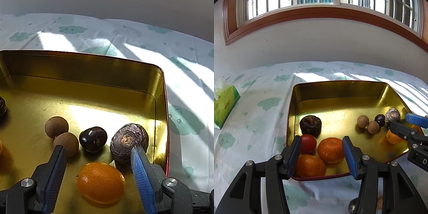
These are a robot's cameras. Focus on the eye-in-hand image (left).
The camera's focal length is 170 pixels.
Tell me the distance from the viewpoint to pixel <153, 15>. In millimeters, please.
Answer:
461
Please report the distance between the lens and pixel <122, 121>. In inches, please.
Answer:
7.9
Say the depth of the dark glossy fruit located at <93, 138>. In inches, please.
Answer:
6.3
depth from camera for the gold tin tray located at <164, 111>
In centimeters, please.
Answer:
15.2
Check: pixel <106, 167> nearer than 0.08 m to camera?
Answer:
No.
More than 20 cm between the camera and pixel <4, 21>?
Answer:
Yes.
